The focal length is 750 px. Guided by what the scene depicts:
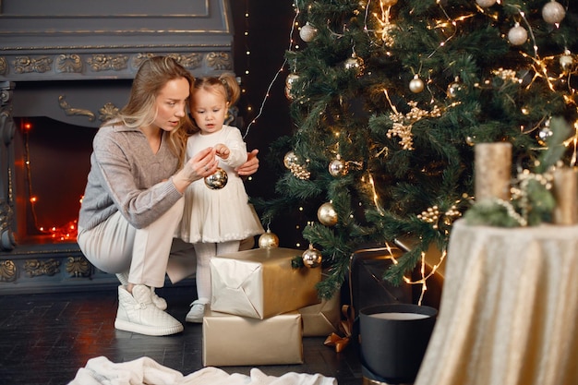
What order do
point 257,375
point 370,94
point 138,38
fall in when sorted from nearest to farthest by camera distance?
point 257,375 → point 370,94 → point 138,38

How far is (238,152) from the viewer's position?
2918 mm

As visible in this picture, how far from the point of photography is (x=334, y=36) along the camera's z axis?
2549 millimetres

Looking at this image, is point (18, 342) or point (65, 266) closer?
point (18, 342)

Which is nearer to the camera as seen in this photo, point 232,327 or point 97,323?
point 232,327

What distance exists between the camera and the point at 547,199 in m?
1.25

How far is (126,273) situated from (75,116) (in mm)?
853

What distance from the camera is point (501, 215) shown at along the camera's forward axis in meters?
1.26

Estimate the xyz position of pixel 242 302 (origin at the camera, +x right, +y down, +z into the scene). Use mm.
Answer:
(-145, 341, 2314)

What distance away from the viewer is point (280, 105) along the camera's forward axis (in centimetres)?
389

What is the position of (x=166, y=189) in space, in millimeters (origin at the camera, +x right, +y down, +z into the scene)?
(-442, -10, 2691)

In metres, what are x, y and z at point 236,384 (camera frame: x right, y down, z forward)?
(-0.15, 0.54, 2.11)

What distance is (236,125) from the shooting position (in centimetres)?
337

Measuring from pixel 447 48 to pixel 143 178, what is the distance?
4.30 ft

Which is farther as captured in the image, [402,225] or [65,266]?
[65,266]

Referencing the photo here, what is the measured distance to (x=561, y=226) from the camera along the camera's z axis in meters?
1.26

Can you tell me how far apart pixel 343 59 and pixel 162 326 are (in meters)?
1.17

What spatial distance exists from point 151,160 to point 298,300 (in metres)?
0.91

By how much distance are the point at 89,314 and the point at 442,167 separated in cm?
156

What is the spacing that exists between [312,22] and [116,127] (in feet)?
2.91

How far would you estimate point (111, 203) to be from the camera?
118 inches

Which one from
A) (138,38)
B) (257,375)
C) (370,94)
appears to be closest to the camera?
(257,375)

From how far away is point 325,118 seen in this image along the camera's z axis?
265 centimetres
